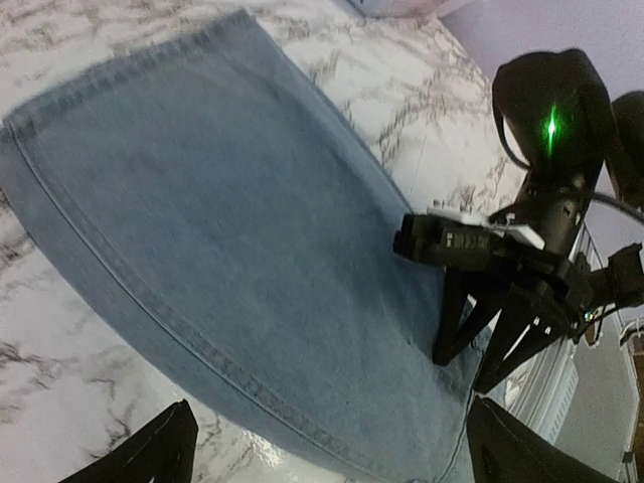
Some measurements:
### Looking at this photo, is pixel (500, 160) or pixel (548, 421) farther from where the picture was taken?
pixel (500, 160)

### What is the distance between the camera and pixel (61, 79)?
18.5cm

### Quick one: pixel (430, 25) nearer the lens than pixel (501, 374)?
nope

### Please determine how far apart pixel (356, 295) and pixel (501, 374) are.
11.6cm

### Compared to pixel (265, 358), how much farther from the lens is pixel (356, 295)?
4.2cm

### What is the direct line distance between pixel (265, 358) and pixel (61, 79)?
26.0cm

